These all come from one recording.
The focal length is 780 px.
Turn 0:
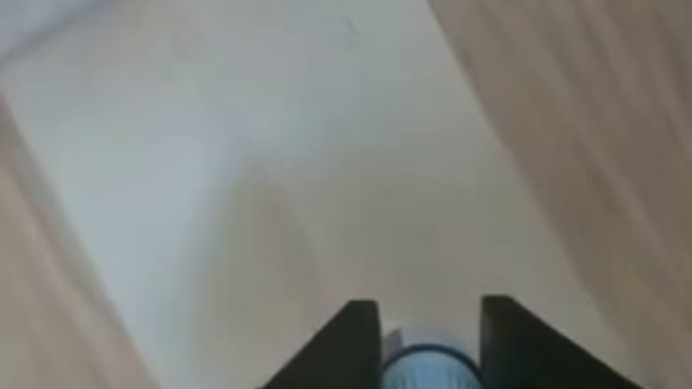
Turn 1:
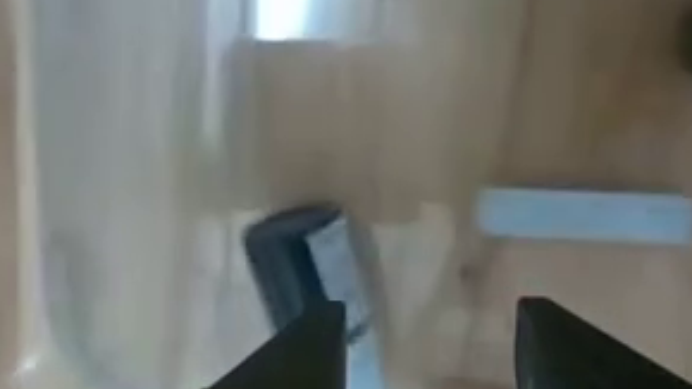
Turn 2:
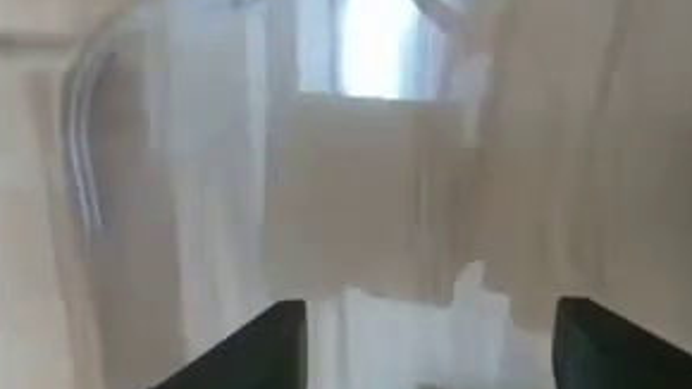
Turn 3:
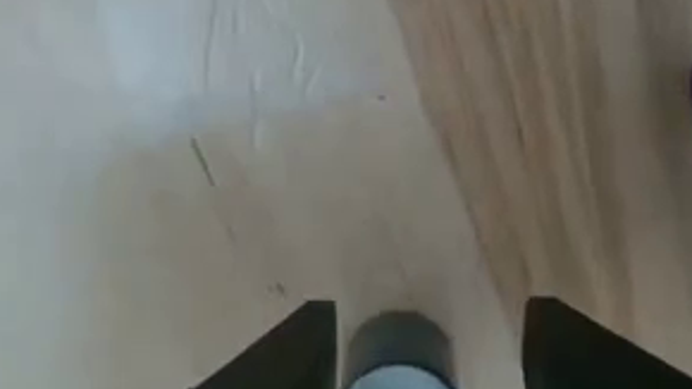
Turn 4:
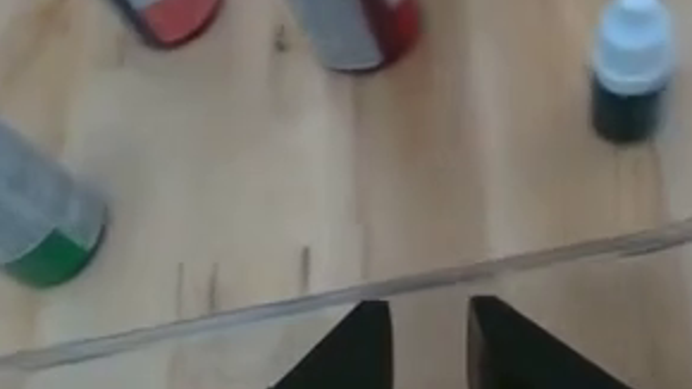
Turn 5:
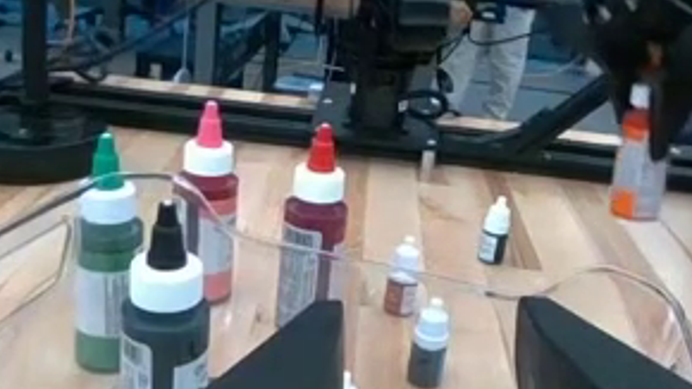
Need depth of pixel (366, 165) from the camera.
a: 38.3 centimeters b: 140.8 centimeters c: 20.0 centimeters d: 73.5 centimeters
d: 73.5 centimeters
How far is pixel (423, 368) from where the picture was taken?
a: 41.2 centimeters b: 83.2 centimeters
a: 41.2 centimeters
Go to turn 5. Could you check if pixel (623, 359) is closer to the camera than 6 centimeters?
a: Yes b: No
b: No
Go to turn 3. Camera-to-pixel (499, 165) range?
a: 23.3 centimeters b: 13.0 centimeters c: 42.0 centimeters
b: 13.0 centimeters
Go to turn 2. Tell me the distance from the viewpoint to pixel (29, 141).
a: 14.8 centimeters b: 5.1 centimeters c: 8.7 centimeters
a: 14.8 centimeters
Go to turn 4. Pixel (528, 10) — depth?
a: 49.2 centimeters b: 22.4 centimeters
b: 22.4 centimeters
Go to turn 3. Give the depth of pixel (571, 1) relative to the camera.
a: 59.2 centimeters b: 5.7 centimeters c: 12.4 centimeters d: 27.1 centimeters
c: 12.4 centimeters
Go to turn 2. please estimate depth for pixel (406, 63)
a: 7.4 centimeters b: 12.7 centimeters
b: 12.7 centimeters
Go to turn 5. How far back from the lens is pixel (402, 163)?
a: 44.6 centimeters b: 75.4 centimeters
b: 75.4 centimeters
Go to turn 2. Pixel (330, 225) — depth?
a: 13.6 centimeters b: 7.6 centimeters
a: 13.6 centimeters
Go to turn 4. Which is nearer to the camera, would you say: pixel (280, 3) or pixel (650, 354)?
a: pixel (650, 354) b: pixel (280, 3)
a: pixel (650, 354)
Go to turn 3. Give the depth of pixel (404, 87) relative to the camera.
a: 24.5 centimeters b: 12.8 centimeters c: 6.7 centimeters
b: 12.8 centimeters
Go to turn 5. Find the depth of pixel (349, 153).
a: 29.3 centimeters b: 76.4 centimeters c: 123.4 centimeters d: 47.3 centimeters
b: 76.4 centimeters
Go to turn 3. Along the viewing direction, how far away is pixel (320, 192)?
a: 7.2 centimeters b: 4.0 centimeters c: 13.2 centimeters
c: 13.2 centimeters
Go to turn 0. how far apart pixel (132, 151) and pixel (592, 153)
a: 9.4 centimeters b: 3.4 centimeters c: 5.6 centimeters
a: 9.4 centimeters
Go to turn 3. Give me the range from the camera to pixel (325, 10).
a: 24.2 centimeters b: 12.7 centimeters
b: 12.7 centimeters
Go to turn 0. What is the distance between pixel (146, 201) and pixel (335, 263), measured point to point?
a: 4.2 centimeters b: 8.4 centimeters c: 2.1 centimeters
a: 4.2 centimeters
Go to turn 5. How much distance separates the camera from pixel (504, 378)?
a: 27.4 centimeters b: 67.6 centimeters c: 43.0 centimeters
c: 43.0 centimeters
